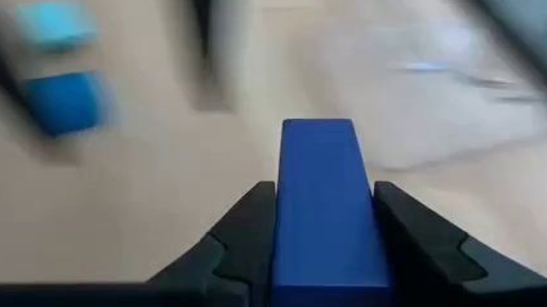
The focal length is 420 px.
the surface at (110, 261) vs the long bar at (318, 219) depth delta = 13 cm
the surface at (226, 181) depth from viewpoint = 26 cm
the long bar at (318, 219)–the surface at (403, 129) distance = 25 cm
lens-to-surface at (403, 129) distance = 32 cm
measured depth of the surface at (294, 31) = 36 cm
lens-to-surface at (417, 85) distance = 36 cm
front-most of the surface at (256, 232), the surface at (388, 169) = The surface at (256, 232)
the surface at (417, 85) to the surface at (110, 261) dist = 27 cm
